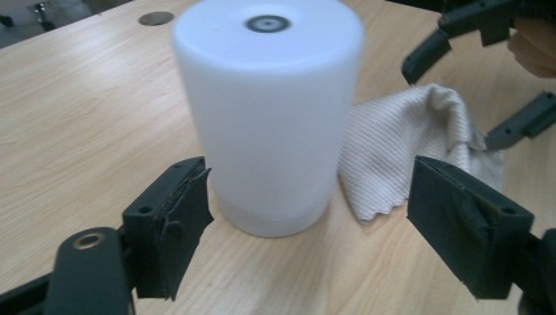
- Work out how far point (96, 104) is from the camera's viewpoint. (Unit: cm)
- around 27.2 cm
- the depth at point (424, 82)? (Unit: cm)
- around 30.0 cm
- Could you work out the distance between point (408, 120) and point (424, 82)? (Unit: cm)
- around 13.4 cm
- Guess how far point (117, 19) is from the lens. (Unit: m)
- around 0.400 m
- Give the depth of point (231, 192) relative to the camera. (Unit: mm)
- around 156 mm
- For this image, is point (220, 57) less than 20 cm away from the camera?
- yep
